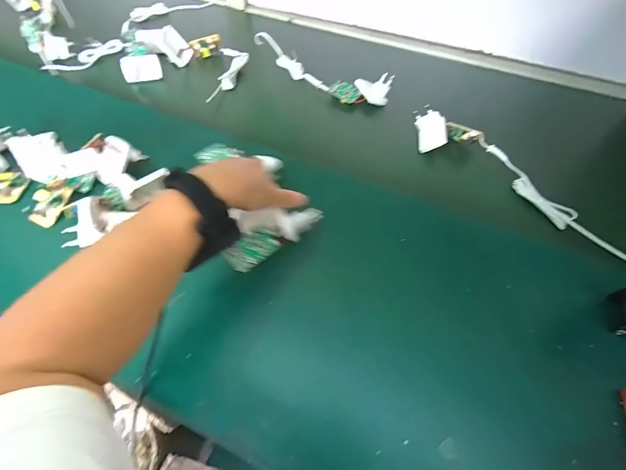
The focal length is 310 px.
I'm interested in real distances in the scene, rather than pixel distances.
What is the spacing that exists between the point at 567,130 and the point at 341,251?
0.572 m

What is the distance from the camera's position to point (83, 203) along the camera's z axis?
0.337 meters

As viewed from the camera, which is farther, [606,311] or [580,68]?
[580,68]

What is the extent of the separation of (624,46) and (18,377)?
37.30 inches

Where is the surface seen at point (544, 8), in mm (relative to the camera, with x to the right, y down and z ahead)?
(530, -519, 703)

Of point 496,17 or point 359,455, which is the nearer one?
point 359,455

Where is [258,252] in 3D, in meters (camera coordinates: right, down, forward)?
(-0.065, 0.021, 0.363)

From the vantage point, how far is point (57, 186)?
0.398 m

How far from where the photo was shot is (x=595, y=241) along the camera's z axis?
0.382 meters

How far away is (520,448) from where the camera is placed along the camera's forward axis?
358mm

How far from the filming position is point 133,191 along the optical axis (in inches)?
14.77

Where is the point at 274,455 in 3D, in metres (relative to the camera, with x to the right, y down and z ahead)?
(-0.056, 0.322, 0.448)

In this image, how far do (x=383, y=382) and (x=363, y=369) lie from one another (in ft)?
0.110

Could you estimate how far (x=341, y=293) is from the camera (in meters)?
0.511

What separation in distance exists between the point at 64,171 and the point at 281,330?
377 millimetres

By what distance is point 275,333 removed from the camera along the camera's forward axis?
1.634ft

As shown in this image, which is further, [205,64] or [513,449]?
[205,64]

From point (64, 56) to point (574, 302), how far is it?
3.062 feet

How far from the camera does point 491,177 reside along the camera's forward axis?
17.83 inches

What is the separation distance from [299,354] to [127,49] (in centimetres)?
65.1

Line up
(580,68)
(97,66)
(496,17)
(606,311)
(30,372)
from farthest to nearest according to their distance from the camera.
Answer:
(496,17), (580,68), (97,66), (606,311), (30,372)

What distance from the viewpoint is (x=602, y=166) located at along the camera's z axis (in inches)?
25.48

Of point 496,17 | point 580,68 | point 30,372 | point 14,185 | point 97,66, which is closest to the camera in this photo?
point 30,372
